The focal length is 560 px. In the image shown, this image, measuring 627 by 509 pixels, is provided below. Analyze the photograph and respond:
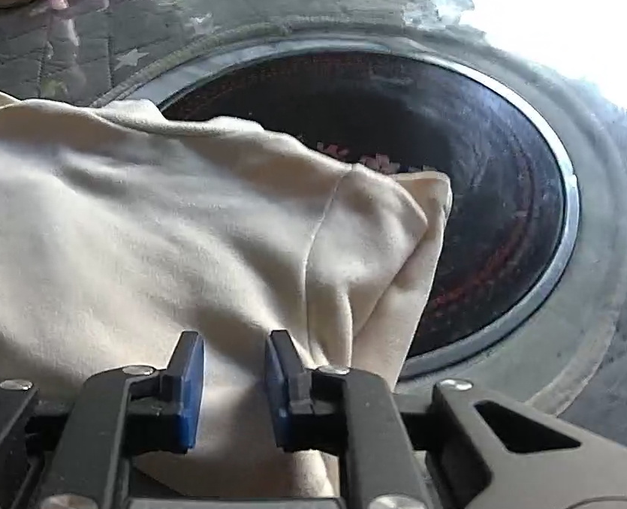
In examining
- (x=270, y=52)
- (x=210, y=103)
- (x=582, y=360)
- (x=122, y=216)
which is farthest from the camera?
(x=270, y=52)

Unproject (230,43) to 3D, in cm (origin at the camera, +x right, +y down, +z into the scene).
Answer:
(-5.7, -14.9, 37.3)

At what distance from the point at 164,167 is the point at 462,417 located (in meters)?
0.206

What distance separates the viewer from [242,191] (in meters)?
0.238

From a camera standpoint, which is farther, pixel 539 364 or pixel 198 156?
pixel 198 156

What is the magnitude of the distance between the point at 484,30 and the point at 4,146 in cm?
32.8

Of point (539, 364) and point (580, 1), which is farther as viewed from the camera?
point (580, 1)

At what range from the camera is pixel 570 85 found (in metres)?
0.316

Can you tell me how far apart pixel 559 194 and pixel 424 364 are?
0.389 feet

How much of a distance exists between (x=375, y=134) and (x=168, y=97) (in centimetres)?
13.3

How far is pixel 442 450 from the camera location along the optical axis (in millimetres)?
82

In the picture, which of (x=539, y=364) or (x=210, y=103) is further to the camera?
(x=210, y=103)

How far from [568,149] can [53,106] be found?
0.285m

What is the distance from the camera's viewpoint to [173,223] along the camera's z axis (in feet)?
0.740

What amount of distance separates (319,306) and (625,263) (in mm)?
141

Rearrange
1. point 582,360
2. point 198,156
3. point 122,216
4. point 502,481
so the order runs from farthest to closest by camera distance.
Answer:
point 198,156
point 122,216
point 582,360
point 502,481

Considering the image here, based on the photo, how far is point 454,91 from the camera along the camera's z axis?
318mm

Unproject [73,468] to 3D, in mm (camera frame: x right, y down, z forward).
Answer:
(-29, 27, 62)

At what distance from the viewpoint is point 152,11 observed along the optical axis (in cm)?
42.6

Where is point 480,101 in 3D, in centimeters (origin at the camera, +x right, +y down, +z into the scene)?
(10.0, -8.7, 31.0)

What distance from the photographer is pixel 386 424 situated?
82 millimetres

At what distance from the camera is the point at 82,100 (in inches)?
13.16

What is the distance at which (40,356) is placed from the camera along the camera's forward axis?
0.157m
